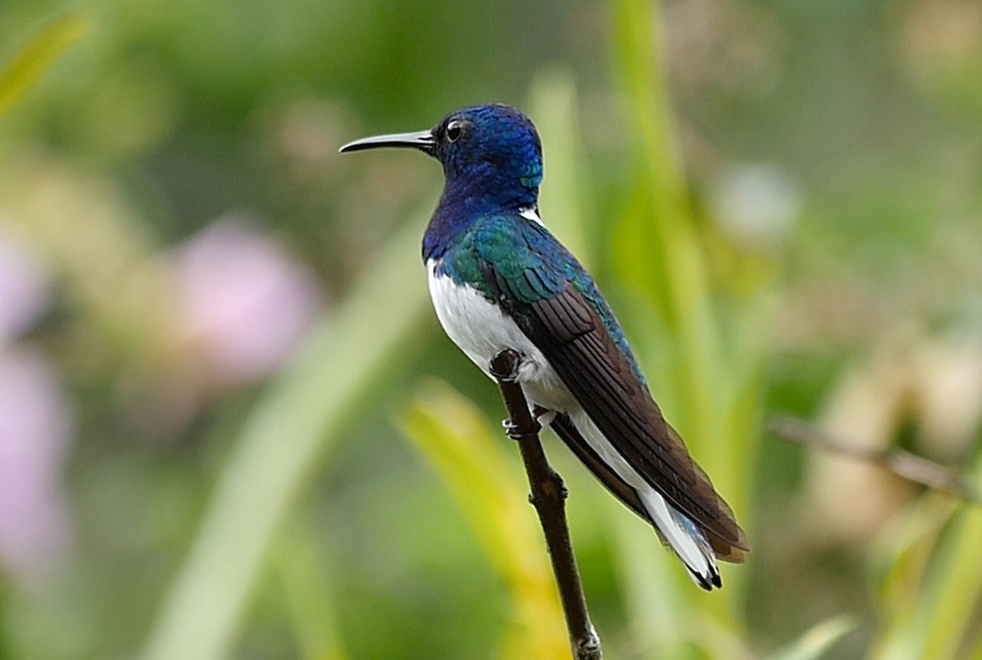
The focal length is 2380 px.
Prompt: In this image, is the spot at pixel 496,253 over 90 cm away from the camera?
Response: No

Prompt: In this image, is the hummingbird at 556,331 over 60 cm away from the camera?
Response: No

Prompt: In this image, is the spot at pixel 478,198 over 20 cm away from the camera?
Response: Yes

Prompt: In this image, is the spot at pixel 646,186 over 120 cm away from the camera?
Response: No

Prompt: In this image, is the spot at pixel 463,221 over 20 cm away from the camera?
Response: Yes

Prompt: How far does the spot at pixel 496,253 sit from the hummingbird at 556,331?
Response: Approximately 1.7 cm

